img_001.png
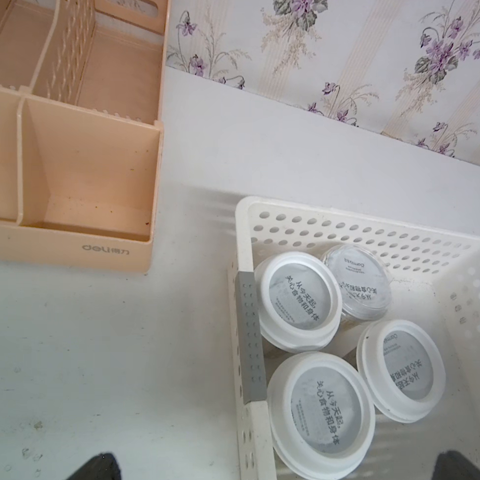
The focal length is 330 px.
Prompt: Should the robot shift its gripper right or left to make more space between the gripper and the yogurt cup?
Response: left

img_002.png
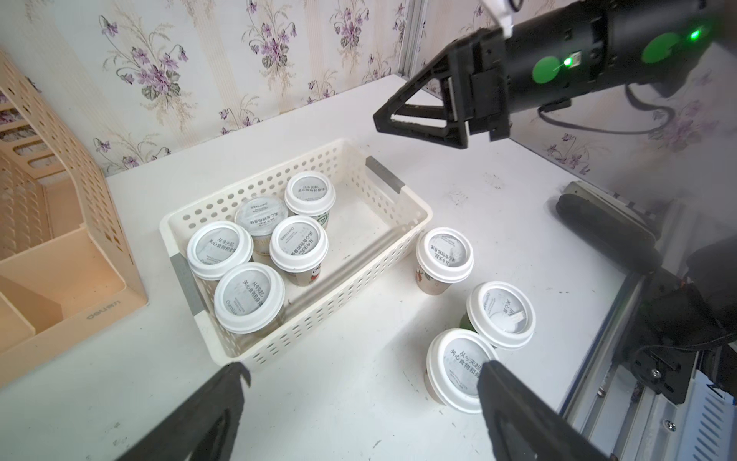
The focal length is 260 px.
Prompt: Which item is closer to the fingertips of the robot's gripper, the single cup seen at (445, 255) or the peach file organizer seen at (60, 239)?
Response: single cup

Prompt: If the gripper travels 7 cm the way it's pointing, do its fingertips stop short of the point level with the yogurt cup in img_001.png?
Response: yes

